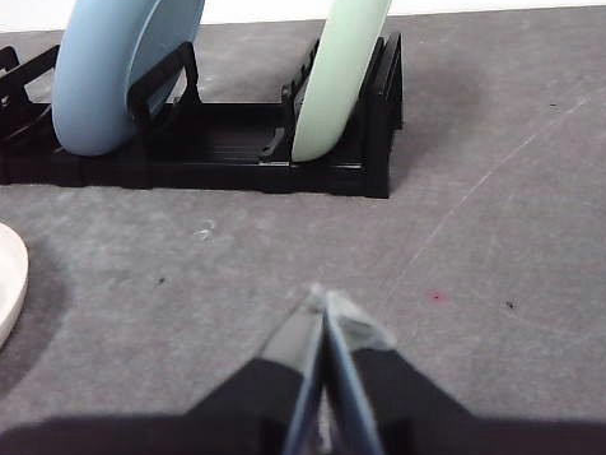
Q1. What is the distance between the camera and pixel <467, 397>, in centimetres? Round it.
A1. 26

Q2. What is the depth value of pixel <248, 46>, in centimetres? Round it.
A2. 69

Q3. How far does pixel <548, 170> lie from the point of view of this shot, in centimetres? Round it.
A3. 39

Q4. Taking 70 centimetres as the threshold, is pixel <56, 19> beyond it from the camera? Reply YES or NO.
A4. YES

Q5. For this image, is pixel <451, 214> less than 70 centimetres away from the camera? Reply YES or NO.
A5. YES

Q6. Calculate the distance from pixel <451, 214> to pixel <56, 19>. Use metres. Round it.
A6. 0.72

